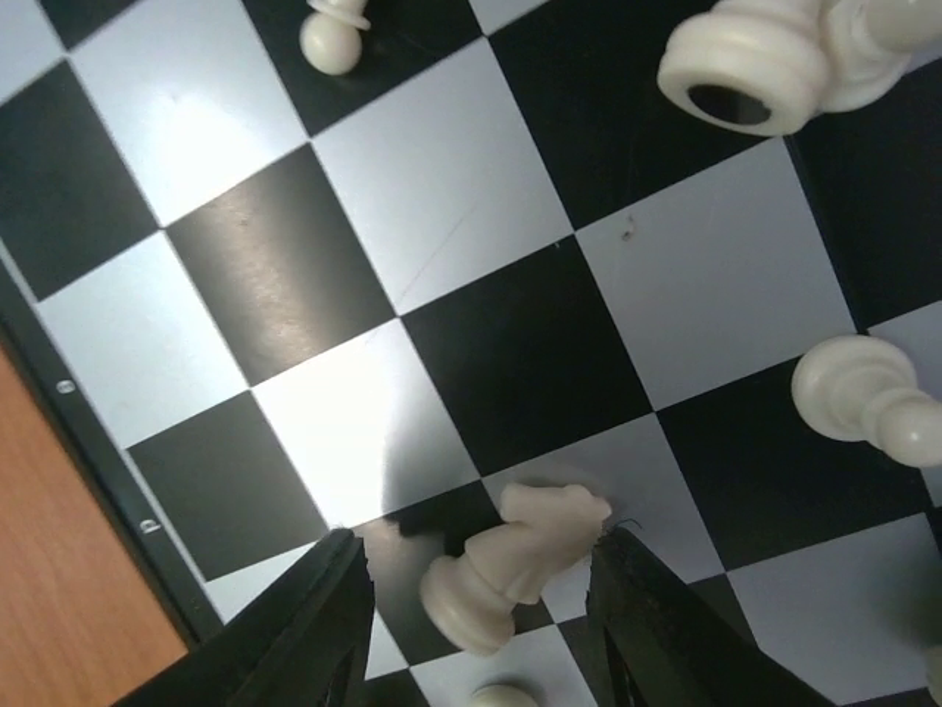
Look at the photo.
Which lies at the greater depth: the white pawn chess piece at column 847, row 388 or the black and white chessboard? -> The black and white chessboard.
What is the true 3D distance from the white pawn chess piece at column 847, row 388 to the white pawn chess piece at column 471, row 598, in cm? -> 6.3 cm.
